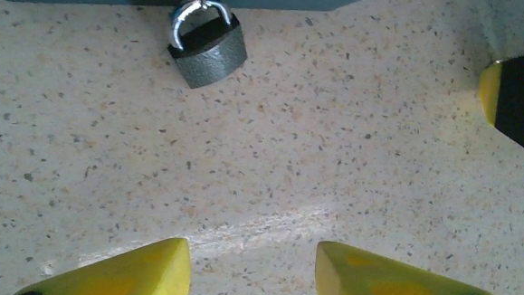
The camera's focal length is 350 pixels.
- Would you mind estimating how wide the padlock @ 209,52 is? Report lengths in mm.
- 30 mm
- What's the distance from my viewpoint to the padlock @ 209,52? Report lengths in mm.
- 147 mm
